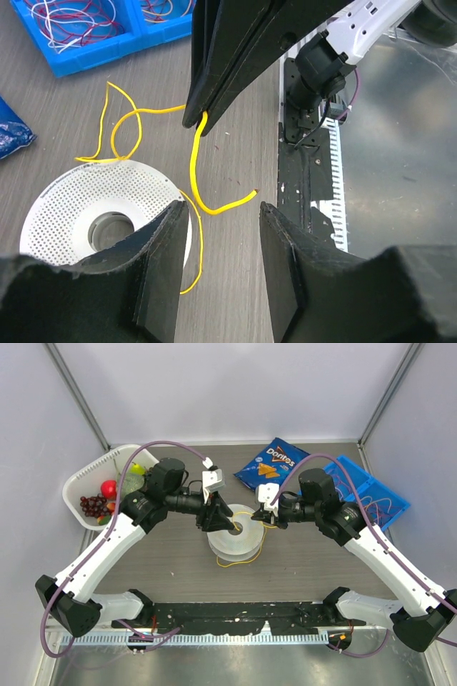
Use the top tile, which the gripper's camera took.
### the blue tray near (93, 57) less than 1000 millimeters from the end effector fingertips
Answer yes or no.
yes

